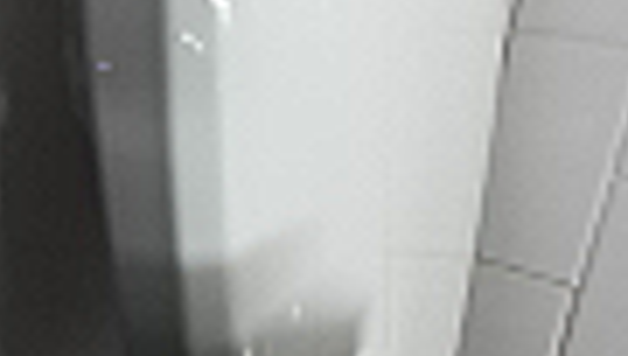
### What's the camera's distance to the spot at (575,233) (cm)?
Maybe 47.9 cm.

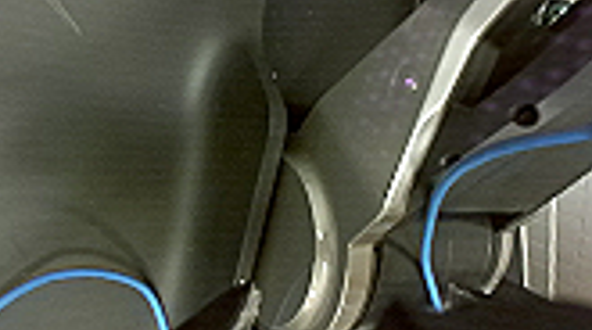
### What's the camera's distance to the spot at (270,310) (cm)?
Maybe 17.8 cm.

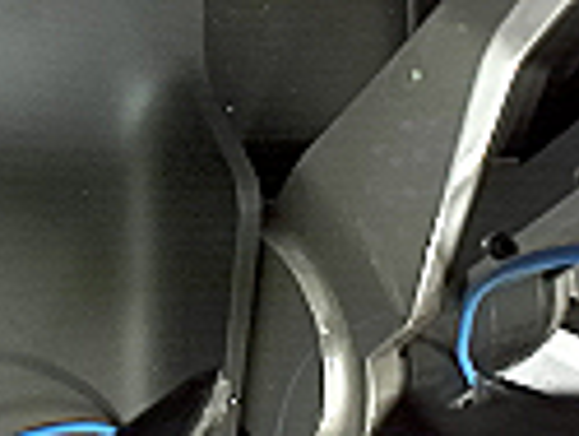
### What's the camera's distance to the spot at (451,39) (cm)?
Maybe 13.1 cm.

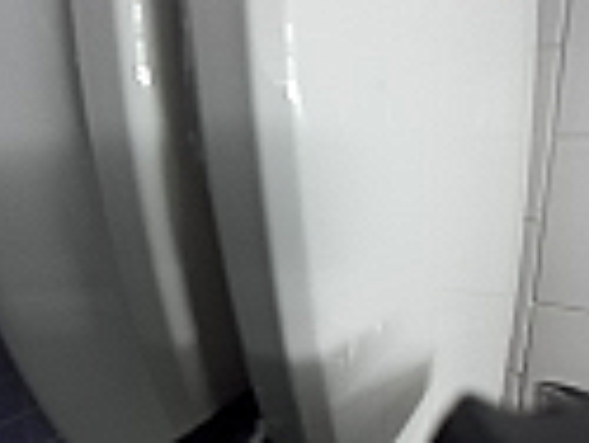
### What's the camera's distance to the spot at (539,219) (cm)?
Maybe 42.5 cm.

